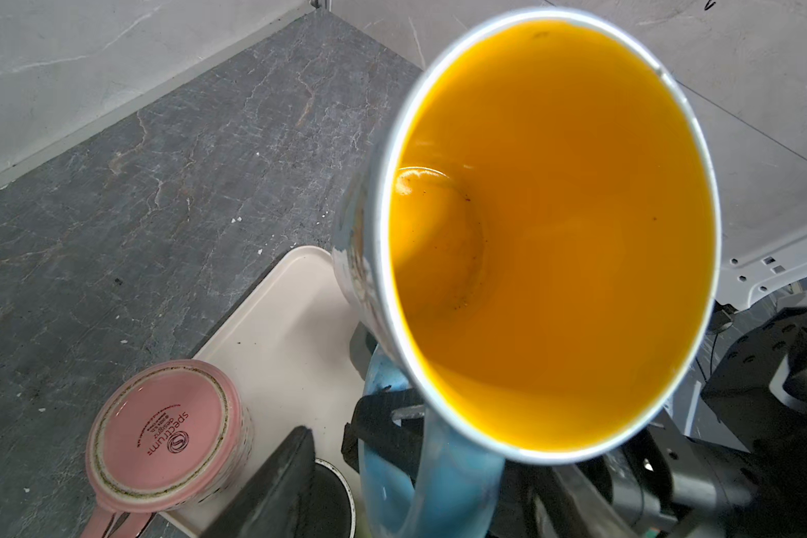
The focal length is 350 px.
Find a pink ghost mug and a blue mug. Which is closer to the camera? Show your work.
Pink ghost mug: pixel (171, 431), depth ~ 23.0 cm
Blue mug: pixel (431, 519), depth ~ 8.1 cm
Comparison: 8.1 < 23.0
Closer: blue mug
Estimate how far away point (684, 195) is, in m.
0.080
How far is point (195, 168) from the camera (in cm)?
45.8
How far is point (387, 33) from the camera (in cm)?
74.2
